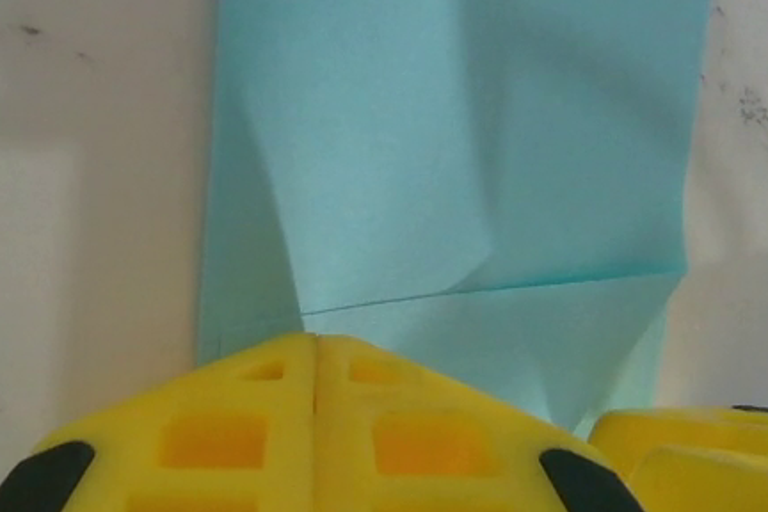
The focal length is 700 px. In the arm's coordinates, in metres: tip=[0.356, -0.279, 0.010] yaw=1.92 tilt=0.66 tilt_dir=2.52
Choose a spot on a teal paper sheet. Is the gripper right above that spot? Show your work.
Teal paper sheet: pixel (454, 54)
Where the gripper would land: (315, 373)
Gap right in the picture ≈ 0.022 m
Gap up in the picture ≈ 0.043 m
Picture right, in the arm's axes = (cos(yaw), sin(yaw)) = (cos(1.92), sin(1.92)) = (-0.342, 0.940)
Picture up, in the arm's axes = (-sin(yaw), cos(yaw)) = (-0.940, -0.342)
Move = gap right * picture right + gap up * picture up = 0.022 * (-0.342, 0.940) + 0.043 * (-0.940, -0.342) = (-0.048, 0.006) m
New position = tip + move = (0.356, -0.279) + (-0.048, 0.006) = (0.308, -0.273) m
Length of the move = sqrt((-0.048)^2 + 0.006^2) = 0.048 m
Lined up (within 0.02 m)? 0.048 >= 0.02, so no
